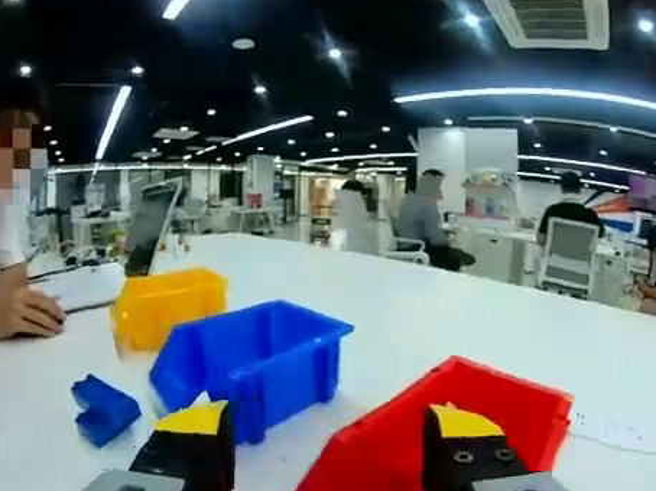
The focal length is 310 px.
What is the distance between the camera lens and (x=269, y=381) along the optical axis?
0.706 ft

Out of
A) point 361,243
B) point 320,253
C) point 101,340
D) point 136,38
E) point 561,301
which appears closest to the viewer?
point 101,340

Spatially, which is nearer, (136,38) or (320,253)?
(320,253)

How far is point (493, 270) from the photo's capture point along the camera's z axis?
2.712 metres

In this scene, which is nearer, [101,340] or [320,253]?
[101,340]

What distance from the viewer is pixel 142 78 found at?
3.031 metres

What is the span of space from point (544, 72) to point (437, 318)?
3.519m

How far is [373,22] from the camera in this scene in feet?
7.501

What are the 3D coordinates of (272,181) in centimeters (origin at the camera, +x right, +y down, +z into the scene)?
(-98.4, -115.1, 529.2)

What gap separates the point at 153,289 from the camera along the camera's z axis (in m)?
0.421

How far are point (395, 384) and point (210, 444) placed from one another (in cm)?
28.2

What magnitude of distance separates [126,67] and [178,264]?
351.5 centimetres

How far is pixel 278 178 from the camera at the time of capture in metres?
5.301

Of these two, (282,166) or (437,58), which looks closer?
(437,58)

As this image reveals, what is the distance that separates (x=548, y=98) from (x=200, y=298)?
4.542m

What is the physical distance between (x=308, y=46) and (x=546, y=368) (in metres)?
3.449

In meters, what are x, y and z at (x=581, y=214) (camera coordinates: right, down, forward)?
(1.934, -0.277, 1.728)

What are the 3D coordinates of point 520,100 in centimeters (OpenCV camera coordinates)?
(265.4, -206.6, 326.4)

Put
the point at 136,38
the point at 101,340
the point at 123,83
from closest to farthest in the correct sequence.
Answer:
the point at 101,340 < the point at 136,38 < the point at 123,83

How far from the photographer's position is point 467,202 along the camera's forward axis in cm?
361.9

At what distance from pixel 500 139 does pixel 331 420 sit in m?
4.164

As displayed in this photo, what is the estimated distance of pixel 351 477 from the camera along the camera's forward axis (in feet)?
0.452

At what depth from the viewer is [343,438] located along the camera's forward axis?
13.8 cm
